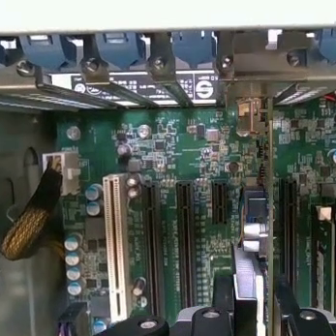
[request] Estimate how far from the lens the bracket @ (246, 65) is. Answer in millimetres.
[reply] 113 mm
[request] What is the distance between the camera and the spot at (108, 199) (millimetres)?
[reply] 223 mm
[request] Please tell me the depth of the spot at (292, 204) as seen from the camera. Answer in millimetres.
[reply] 218 mm
